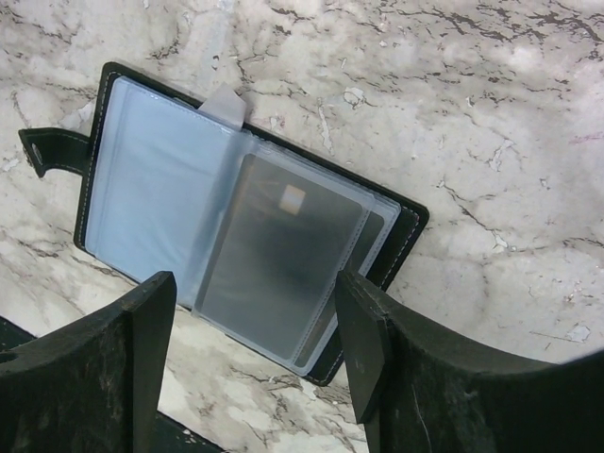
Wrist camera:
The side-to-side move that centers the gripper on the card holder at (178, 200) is 3.7 cm to the left.
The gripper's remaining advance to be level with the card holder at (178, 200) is 5.1 cm.
